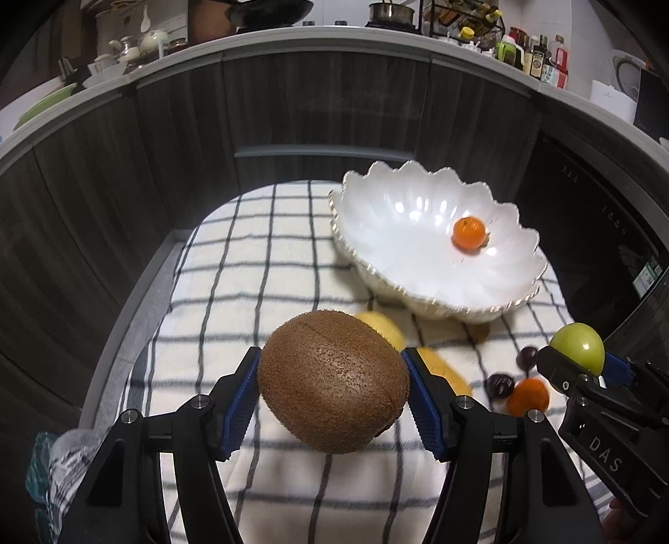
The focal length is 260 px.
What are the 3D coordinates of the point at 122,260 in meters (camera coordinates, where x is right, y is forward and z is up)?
(-0.750, 0.696, 0.052)

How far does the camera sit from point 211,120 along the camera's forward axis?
0.663 metres

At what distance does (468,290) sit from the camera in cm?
28.8

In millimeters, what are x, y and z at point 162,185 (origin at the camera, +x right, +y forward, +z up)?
(-684, 832, 356)

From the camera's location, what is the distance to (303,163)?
2.594 feet

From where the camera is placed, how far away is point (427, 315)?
0.750 feet

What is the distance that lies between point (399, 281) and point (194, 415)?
265mm

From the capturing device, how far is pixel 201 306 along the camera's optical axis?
26.7 cm

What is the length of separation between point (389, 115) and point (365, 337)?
0.760 meters

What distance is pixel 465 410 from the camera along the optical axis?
0.064 m

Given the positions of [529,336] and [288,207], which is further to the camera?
[288,207]

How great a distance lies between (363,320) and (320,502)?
15.7 cm

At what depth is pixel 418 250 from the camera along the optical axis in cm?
33.5

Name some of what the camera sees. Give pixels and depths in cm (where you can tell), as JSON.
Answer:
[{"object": "counter", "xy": [259, 43]}, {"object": "tangerine", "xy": [528, 395], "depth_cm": 17.0}, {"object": "brown kiwi", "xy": [333, 380], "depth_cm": 7.9}]

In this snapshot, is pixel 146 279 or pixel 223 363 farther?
pixel 146 279

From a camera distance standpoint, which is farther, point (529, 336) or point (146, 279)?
point (146, 279)

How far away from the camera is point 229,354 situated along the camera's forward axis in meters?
0.229

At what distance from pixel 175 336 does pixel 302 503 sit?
20.7 centimetres
